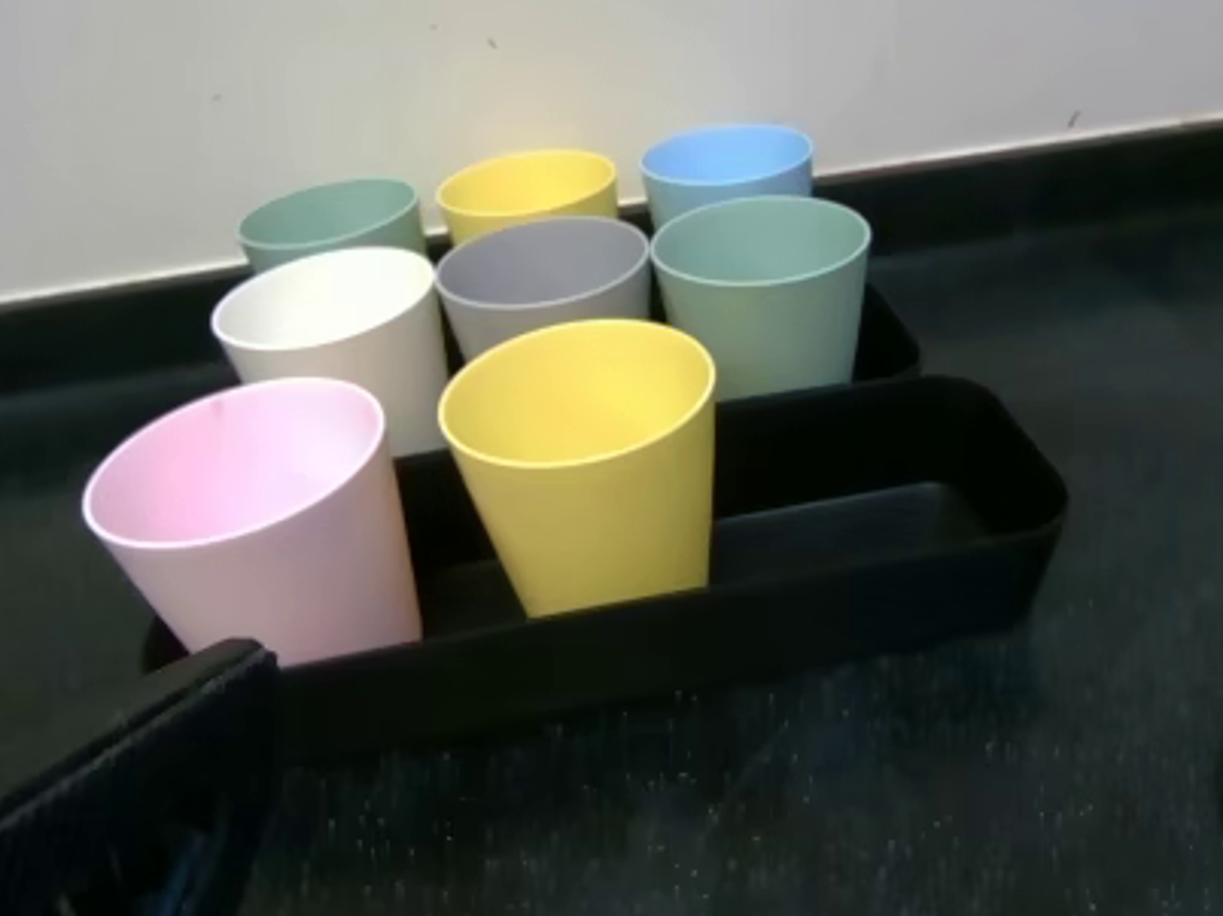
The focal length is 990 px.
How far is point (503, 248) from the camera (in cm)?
38.7
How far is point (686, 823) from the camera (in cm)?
26.1
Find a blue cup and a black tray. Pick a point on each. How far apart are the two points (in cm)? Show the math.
Blue cup: pixel (752, 150), depth ~ 43.9 cm
Black tray: pixel (886, 485), depth ~ 36.6 cm
Difference across the image ~ 15.1 cm
Depth difference = 43.9 - 36.6 = 7.3 cm
Straight-line distance = sqrt(difference across the image**2 + depth difference**2) = sqrt(15.1**2 + 7.3**2) = 16.8 cm
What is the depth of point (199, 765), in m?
0.091
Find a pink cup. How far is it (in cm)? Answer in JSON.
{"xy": [229, 488], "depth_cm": 29.4}
